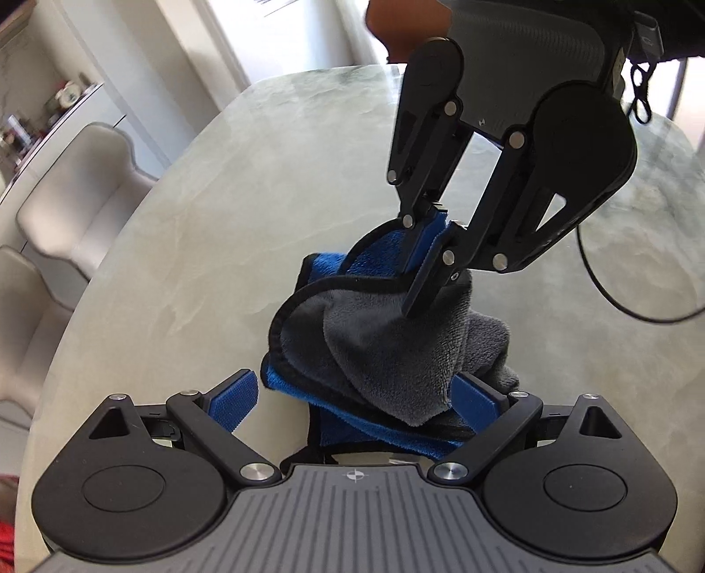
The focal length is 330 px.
Farther one, the towel at (388,348) or the spot at pixel (505,193)?
Answer: the towel at (388,348)
Estimate the distance from the camera to the spot at pixel (159,105). Measure in inches.
Answer: 38.9 inches
depth from camera for the spot at pixel (428,262)
Measure in inches.
Answer: 6.8 inches
Depth comparison between the spot at pixel (231,222) and the spot at pixel (555,122): which is farther?
Answer: the spot at pixel (231,222)
